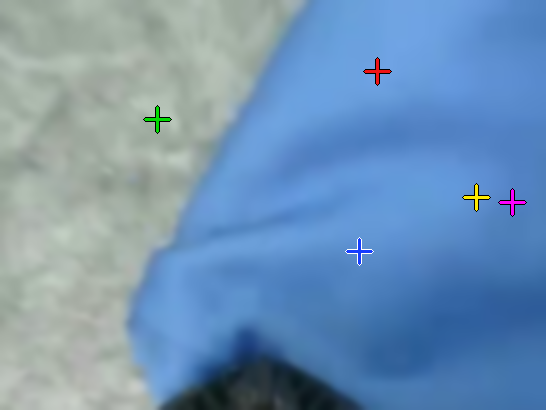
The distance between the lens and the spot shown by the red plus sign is one hundred twenty-nine millimetres.
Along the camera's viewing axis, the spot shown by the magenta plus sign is one hundred thirty millimetres out.
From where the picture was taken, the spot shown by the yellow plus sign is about one hundred thirty millimetres away.
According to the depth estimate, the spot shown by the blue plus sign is one hundred thirty-one millimetres from the camera.
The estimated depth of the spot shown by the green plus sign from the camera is one hundred forty-five millimetres.
